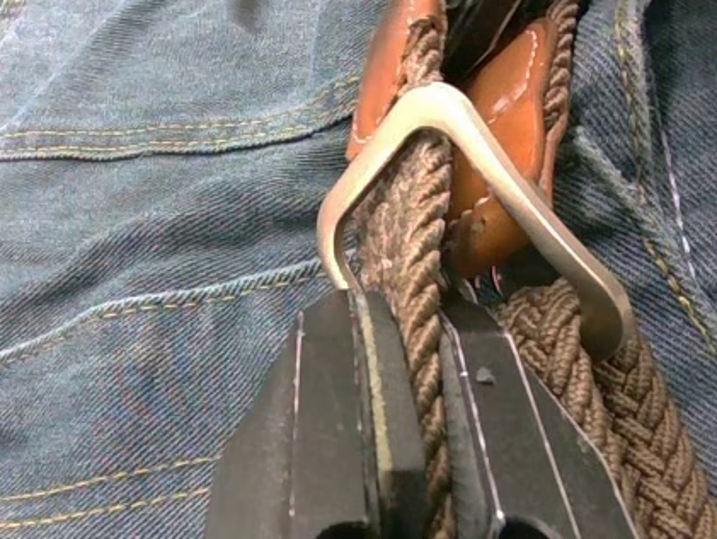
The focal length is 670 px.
[request] How far does the silver buckle near (406, 135) lie from the point of view of this shot? Spell it out.
[reply] Four inches.
[request] I want to know how far pixel (460, 21) is from the camera. Spell it out.
[reply] Four inches.
[request] How much distance separates the camera from pixel (166, 19)? Spell it out.
[reply] Eight inches.
[request] What is the depth value of the braided belt near (636, 435)? Spell it out.
[reply] Three inches.
